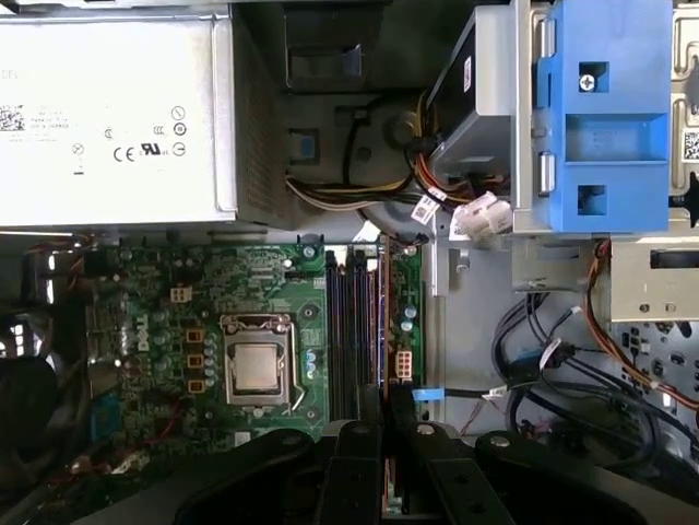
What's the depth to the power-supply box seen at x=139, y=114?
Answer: From the lens, the power-supply box seen at x=139, y=114 is about 164 mm away.
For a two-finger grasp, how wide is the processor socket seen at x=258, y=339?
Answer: The width across the processor socket seen at x=258, y=339 works out to 50 mm.
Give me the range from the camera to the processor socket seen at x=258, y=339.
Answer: The z-distance from the camera to the processor socket seen at x=258, y=339 is 309 mm.
